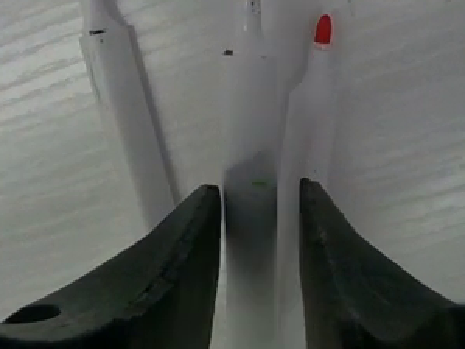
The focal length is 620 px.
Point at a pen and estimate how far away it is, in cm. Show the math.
Location: (109, 47)
Edges: (95, 96), (143, 83)
Apparent size = sqrt((143 - 95)^2 + (96 - 83)^2) = 50 px
Actual size ≈ 1.3 cm
Depth = focal length * actual size / apparent size = 620 * 1.3 / 50 = 16.1 cm
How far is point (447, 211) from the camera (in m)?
0.17
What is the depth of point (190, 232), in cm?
11.0
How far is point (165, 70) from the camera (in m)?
0.16
